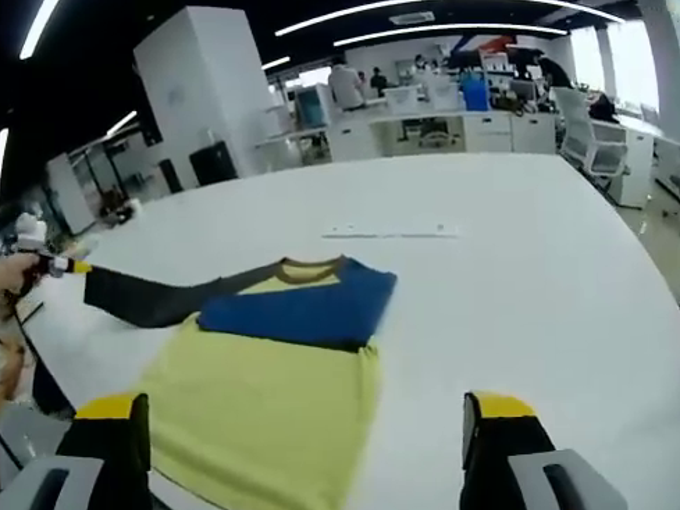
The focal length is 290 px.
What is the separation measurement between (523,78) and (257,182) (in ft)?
14.623

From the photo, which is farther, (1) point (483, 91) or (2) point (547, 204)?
(1) point (483, 91)

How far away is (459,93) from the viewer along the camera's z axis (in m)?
2.013

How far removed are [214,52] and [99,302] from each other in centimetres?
299.6

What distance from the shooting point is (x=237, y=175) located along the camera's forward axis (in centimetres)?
285.8

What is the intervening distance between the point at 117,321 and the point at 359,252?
56.7 cm

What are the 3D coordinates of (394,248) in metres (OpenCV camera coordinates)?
(0.102, -0.013, 0.549)

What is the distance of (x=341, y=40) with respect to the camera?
4986 mm

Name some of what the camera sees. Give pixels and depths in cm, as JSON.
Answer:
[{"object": "blue chest panel", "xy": [303, 302], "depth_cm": 45.6}, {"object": "thin pale strip", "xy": [394, 229], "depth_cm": 60.5}, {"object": "white pillar", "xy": [199, 86], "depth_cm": 239.4}, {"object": "white table", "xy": [533, 267], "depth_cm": 41.0}]

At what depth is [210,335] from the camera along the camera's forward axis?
1.399ft

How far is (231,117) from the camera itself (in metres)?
2.648

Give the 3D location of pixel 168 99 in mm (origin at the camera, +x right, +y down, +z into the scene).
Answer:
(-1833, -1781, 2545)

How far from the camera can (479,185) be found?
721 millimetres

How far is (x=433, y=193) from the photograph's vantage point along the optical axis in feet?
2.385

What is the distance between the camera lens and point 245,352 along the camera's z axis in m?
0.386

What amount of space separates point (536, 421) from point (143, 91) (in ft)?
13.021

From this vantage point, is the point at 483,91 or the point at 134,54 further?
the point at 134,54

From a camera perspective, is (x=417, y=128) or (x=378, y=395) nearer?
(x=378, y=395)
